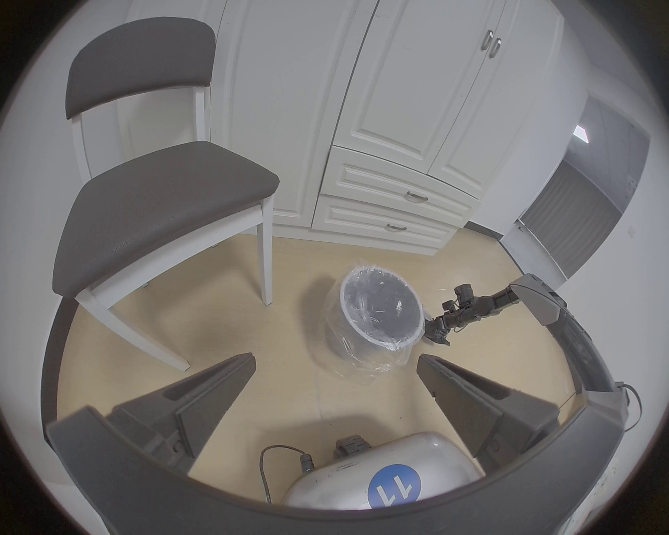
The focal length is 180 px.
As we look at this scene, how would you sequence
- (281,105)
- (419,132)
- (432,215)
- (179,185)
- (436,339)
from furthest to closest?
1. (432,215)
2. (436,339)
3. (419,132)
4. (281,105)
5. (179,185)

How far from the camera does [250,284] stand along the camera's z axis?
62.4 centimetres

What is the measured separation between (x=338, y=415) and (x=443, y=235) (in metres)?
0.985

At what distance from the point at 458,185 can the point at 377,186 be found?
15.55 inches

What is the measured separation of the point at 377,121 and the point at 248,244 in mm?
685

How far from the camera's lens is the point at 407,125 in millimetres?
481

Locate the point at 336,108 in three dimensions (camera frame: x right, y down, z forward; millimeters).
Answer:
(8, -481, 433)

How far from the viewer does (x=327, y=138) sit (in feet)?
1.653

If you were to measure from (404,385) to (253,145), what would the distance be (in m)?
0.942

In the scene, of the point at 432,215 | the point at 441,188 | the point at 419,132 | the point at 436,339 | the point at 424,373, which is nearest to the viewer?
the point at 424,373

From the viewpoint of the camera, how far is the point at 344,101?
0.420m

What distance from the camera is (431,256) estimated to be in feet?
3.537

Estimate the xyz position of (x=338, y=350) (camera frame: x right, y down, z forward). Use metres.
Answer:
(0.012, 0.205, 0.426)

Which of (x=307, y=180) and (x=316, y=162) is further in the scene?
(x=307, y=180)

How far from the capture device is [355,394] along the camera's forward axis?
0.478 m

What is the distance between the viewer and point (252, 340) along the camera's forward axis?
502 mm

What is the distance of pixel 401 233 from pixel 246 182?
0.783 m

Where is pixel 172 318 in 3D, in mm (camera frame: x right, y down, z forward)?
(-524, 164, 452)

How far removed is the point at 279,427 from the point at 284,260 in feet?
1.947

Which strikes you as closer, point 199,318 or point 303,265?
point 199,318

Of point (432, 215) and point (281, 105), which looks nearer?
point (281, 105)

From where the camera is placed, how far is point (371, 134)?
1.654ft

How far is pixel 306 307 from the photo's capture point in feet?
2.069
